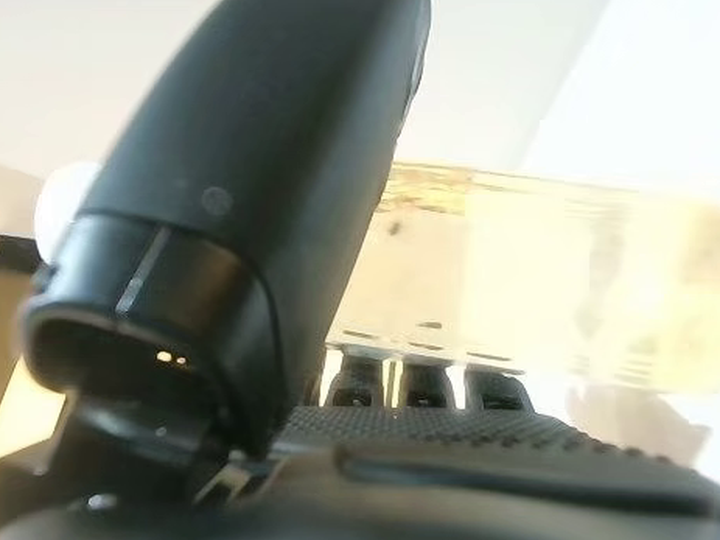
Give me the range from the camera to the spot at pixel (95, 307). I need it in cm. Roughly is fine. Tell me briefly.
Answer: The estimated depth of the spot at pixel (95, 307) from the camera is 5 centimeters.
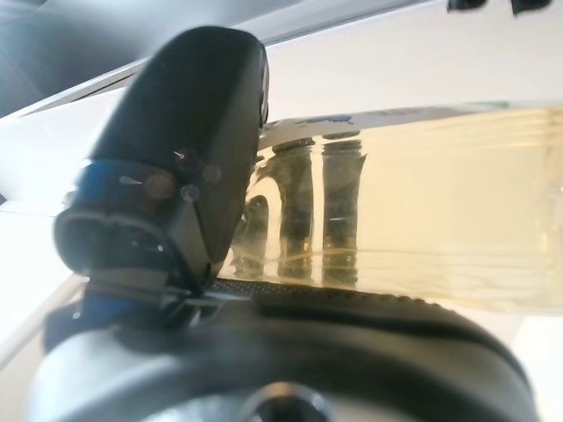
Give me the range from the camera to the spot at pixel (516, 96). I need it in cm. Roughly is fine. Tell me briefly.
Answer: The estimated depth of the spot at pixel (516, 96) from the camera is 23 centimeters.
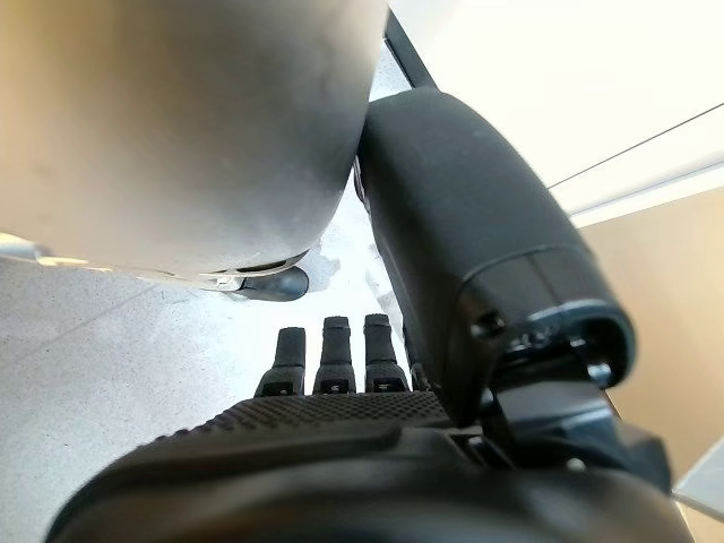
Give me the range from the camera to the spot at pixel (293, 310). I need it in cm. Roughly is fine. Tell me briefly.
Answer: The estimated depth of the spot at pixel (293, 310) from the camera is 75 centimeters.
